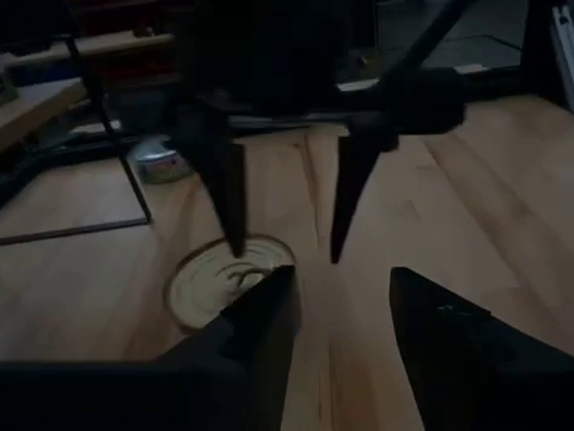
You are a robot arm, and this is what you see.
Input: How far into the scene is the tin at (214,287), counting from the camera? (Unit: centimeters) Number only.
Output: 30.6
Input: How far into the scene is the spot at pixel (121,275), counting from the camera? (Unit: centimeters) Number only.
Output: 34.2
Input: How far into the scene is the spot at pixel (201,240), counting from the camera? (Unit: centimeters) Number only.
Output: 36.7
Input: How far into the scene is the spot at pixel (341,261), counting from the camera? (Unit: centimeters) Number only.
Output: 30.6
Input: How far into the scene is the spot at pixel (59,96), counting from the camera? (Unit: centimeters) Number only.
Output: 29.7
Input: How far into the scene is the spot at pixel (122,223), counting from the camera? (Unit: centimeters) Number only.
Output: 41.6
